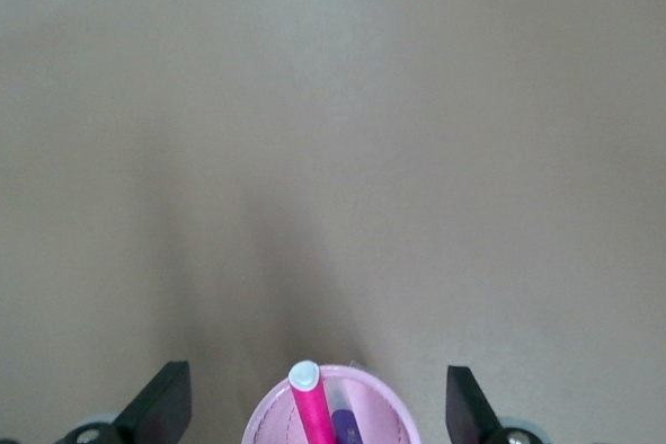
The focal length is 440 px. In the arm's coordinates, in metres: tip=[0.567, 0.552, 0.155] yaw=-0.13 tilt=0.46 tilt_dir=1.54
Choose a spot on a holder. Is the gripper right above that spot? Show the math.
Holder: pixel (259, 432)
Going straight down, the gripper lands at: (335, 373)
Gap right in the picture ~ -0.040 m
Gap up in the picture ~ -0.028 m
Picture right, in the arm's axes = (cos(yaw), sin(yaw)) = (cos(-0.13), sin(-0.13)) = (0.992, -0.130)
Picture up, in the arm's axes = (-sin(yaw), cos(yaw)) = (0.130, 0.992)
Move = gap right * picture right + gap up * picture up = -0.040 * (0.992, -0.130) + (-0.028) * (0.130, 0.992) = (-0.043, -0.023) m
Target = tip + move = (0.567, 0.552) + (-0.043, -0.023) = (0.524, 0.529) m
Length of the move = sqrt((-0.043)**2 + (-0.023)**2) = 0.049 m
Lined up (within 0.02 m)? 0.049 >= 0.02, so no
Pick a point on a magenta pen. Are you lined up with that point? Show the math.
Magenta pen: pixel (316, 427)
Going straight down, the gripper lands at: (335, 373)
Gap right in the picture ~ -0.008 m
Gap up in the picture ~ -0.023 m
Picture right, in the arm's axes = (cos(yaw), sin(yaw)) = (cos(-0.13), sin(-0.13)) = (0.992, -0.130)
Picture up, in the arm's axes = (-sin(yaw), cos(yaw)) = (0.130, 0.992)
Move = gap right * picture right + gap up * picture up = -0.008 * (0.992, -0.130) + (-0.023) * (0.130, 0.992) = (-0.011, -0.022) m
Target = tip + move = (0.567, 0.552) + (-0.011, -0.022) = (0.556, 0.530) m
Length of the move = sqrt((-0.011)**2 + (-0.022)**2) = 0.025 m
Lined up (within 0.02 m)? 0.025 >= 0.02, so no
